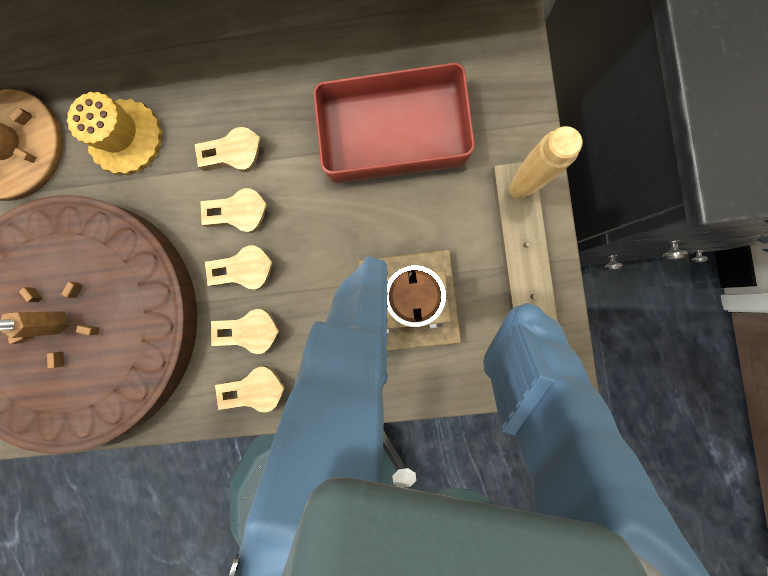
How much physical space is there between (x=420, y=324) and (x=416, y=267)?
0.028 m

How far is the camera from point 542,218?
14.54 inches

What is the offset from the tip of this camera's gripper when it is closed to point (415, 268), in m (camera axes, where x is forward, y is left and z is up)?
(0.018, -0.018, 0.012)

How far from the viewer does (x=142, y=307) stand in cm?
37.3

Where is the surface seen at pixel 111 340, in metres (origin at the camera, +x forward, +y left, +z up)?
(0.373, 0.292, -0.056)

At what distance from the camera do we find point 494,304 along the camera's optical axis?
1.245 ft

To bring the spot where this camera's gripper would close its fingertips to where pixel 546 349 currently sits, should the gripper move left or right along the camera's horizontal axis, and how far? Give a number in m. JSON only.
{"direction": "right", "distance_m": 0.059}

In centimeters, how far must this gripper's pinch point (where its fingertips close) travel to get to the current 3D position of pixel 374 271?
2.2

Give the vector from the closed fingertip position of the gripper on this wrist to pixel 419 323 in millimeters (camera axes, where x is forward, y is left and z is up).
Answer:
(17, -19, -15)

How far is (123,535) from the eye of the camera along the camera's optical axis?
1.198 metres

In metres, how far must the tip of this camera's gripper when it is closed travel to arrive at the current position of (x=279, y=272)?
0.271

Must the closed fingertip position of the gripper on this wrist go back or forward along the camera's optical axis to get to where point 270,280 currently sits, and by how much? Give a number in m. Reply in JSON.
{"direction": "forward", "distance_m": 0.244}

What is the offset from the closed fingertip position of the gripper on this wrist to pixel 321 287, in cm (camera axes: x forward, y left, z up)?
(24.0, 6.8, 0.3)

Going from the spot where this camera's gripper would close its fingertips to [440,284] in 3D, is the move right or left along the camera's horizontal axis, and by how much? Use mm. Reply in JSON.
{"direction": "right", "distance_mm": 29}

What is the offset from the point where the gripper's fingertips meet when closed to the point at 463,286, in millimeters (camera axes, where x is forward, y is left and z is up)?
(232, -90, 4)

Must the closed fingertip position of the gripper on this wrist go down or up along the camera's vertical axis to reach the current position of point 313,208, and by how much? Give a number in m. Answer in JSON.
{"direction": "up", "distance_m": 0.093}

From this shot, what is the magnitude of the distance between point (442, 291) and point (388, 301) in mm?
26

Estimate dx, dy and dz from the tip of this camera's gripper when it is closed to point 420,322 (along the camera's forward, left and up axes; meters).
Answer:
(0.017, -0.020, -0.014)

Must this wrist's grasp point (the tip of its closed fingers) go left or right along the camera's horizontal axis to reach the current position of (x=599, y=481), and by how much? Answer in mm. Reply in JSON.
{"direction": "right", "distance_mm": 52}

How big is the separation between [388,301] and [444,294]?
27 millimetres
